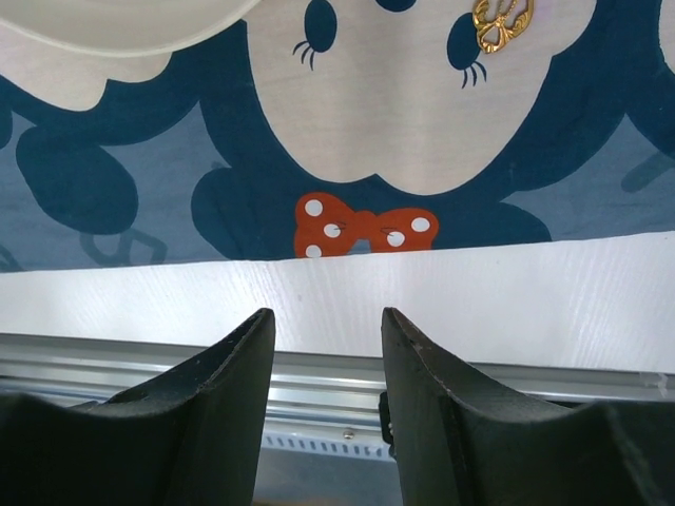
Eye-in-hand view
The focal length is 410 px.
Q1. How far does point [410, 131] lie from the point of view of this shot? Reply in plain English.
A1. From the viewpoint of this photo, point [410, 131] is 184 mm away.

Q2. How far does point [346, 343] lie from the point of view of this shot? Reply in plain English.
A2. From the viewpoint of this photo, point [346, 343] is 294 mm away.

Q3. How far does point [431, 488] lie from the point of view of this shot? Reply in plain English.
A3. From the viewpoint of this photo, point [431, 488] is 75 mm away.

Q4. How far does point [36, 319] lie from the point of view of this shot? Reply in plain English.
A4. From the viewpoint of this photo, point [36, 319] is 345 mm away.

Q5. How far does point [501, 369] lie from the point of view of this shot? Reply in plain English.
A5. From the viewpoint of this photo, point [501, 369] is 288 mm away.

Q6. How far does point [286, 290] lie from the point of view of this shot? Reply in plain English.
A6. From the viewpoint of this photo, point [286, 290] is 268 mm away.

